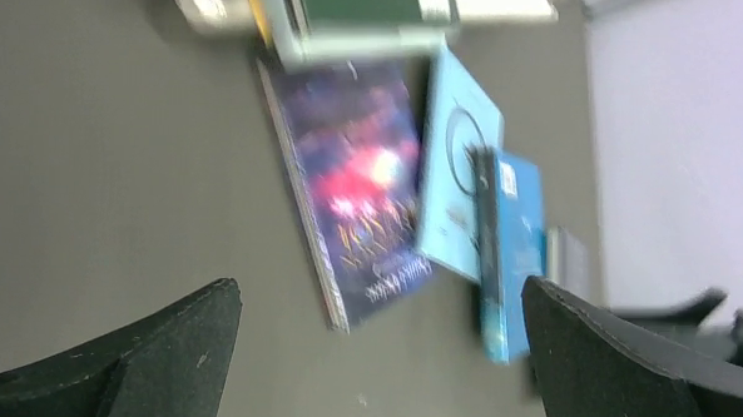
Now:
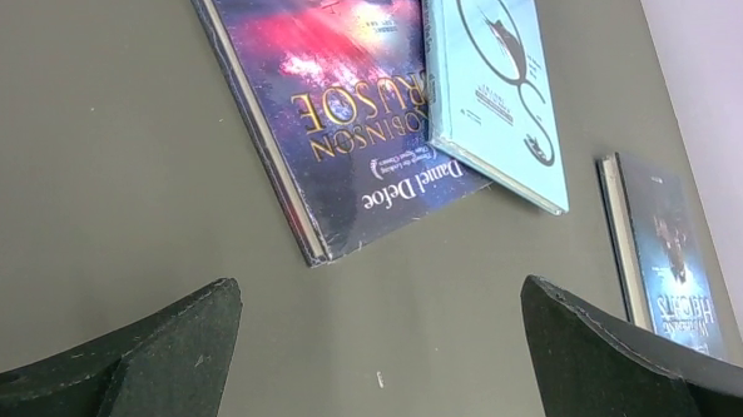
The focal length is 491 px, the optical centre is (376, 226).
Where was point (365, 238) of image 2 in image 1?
[365, 316]
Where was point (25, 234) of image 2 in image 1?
hidden
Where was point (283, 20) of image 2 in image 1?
[333, 173]
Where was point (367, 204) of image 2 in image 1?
[368, 294]
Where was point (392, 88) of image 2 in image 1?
[395, 212]
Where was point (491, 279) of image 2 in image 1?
[437, 333]
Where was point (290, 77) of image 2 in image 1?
[333, 213]
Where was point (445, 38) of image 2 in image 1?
[433, 174]
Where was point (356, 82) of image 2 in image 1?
[372, 211]
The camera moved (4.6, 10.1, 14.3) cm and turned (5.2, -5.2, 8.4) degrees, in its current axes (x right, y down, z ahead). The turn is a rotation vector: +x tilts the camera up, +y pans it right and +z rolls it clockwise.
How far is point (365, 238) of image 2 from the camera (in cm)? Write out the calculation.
In image 1: (365, 316)
Lens distortion: small
Without the rotation = (365, 316) rotated by (-5.2, 5.2, -8.4) degrees = (427, 361)
Disparity in y = 361 - 238 = 123 px
Pixels from centre = 361 - 226 = 135 px
Depth = (focal length * move down - pixels from centre * move ahead) / disparity = (491 * 10.1 - 135 * 14.3) / 123 = (4959.1 - 1930.5) / 123 = 3028.6 / 123 = 24.6 cm
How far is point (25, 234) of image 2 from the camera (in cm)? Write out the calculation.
In image 1: hidden, so can't triangulate
Estimated depth ~ 17.1 cm
